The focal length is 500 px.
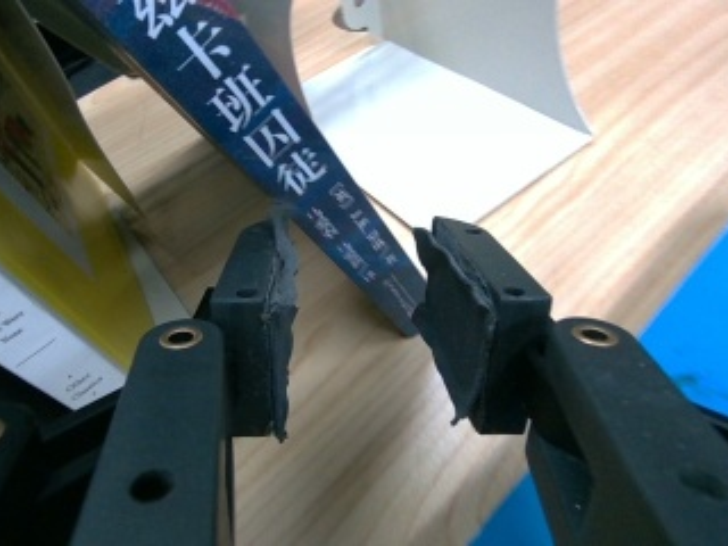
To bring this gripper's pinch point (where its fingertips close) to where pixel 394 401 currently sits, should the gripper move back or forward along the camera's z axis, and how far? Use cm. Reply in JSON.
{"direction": "forward", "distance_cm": 4.0}

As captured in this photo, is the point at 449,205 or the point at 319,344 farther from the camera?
the point at 449,205

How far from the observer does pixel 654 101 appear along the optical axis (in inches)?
8.72

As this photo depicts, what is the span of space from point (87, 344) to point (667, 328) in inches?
5.14

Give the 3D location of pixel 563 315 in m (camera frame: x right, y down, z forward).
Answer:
(0.063, 0.013, 0.163)

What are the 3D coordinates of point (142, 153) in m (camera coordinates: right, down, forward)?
(-0.116, -0.063, 0.250)

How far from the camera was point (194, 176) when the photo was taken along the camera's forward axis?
23.3 centimetres

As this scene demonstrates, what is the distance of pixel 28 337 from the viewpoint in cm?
9.3

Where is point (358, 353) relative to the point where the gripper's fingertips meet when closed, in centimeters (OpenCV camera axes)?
(-0.4, 2.5, 5.2)

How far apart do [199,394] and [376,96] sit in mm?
215

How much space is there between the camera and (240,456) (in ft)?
0.484

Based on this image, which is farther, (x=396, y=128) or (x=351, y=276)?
(x=396, y=128)

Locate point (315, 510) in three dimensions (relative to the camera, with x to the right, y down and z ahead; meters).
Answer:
(-0.014, 0.066, 0.136)

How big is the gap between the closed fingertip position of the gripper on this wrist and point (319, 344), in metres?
0.062

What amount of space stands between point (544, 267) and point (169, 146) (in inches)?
7.52

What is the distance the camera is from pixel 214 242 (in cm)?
20.4

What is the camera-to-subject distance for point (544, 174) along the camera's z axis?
0.202 meters

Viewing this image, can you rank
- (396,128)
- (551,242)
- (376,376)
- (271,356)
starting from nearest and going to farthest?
1. (271,356)
2. (376,376)
3. (551,242)
4. (396,128)

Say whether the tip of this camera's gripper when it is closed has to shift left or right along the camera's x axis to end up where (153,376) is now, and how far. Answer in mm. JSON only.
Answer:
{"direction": "left", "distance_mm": 29}

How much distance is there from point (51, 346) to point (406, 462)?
3.79 inches

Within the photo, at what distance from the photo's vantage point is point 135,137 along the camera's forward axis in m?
0.260

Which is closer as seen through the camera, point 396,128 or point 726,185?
point 726,185

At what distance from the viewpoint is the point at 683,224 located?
180 mm

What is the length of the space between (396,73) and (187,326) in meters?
0.218

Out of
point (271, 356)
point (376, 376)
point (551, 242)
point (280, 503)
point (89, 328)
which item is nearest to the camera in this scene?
point (271, 356)

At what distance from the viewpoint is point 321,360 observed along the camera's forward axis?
0.538ft

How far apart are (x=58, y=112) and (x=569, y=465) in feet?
0.714
